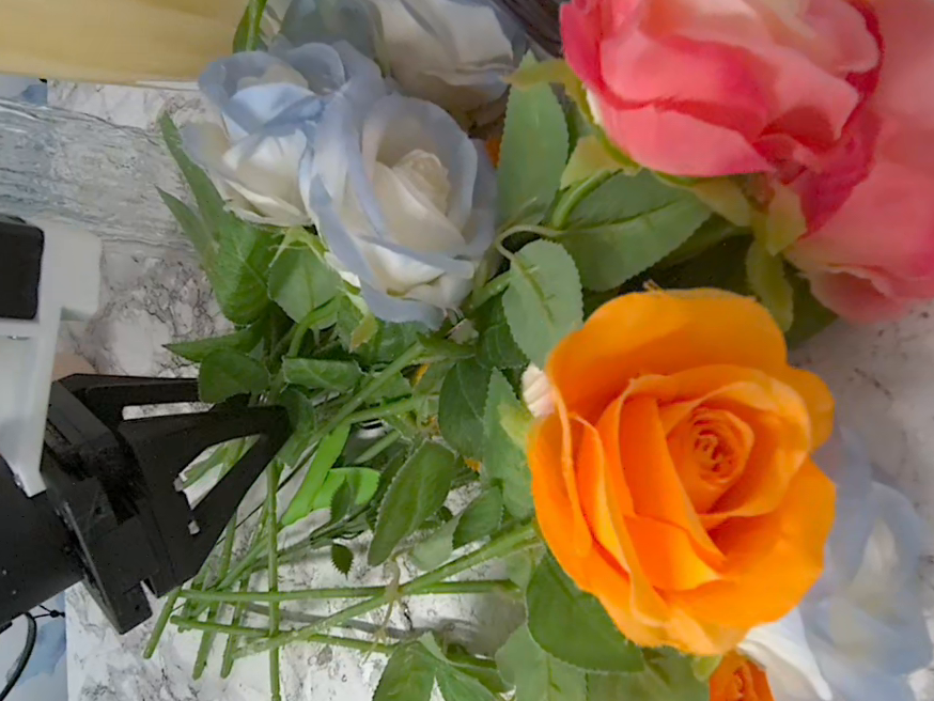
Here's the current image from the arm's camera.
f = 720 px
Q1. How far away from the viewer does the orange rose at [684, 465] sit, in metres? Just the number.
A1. 0.157

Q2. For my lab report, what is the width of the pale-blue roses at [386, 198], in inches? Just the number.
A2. 2.4

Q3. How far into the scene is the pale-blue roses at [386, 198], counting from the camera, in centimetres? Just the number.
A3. 22.6

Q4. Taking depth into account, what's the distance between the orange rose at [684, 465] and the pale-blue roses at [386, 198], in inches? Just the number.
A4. 4.8

